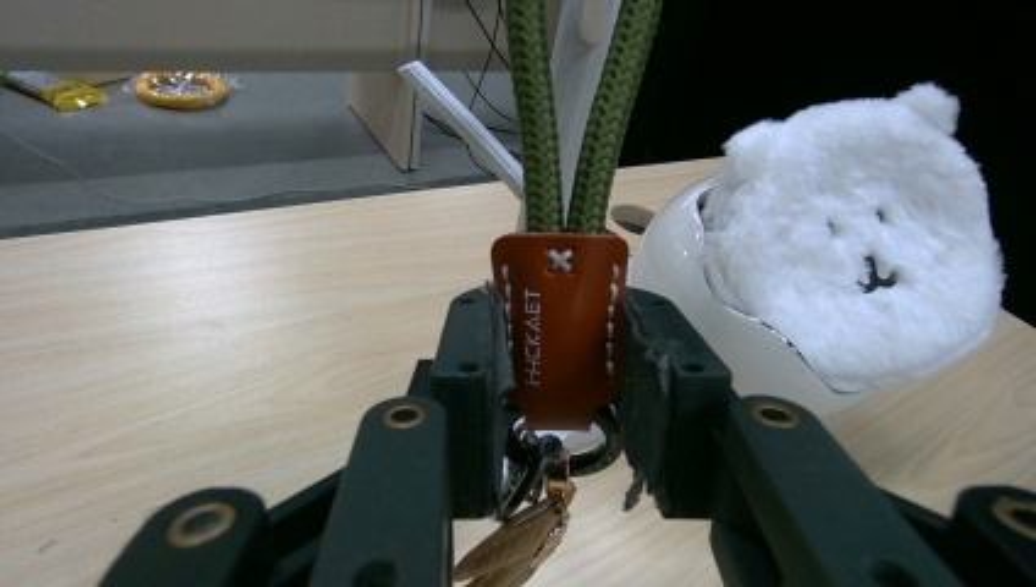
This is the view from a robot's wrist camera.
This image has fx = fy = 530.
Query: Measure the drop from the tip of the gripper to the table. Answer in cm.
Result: 14.2 centimeters.
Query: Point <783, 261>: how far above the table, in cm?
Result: 10.8 centimeters.
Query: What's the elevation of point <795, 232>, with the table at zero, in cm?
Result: 11.7 centimeters.
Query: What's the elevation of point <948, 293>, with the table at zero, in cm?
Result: 10.6 centimeters.
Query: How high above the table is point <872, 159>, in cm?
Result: 14.5 centimeters.
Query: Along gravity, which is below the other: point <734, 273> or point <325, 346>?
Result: Point <325, 346>.
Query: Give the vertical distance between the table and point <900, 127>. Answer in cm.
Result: 15.8 centimeters.
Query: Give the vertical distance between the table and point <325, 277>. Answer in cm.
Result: 0.0 centimeters.
